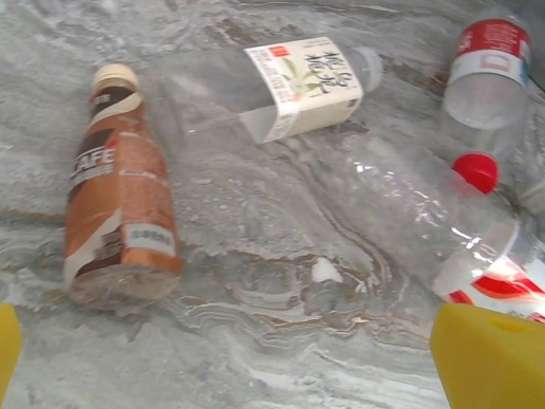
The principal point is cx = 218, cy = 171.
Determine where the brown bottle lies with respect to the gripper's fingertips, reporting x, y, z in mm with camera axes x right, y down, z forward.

-45, 7, 98

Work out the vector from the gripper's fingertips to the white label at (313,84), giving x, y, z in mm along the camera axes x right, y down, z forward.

68, -99, 209

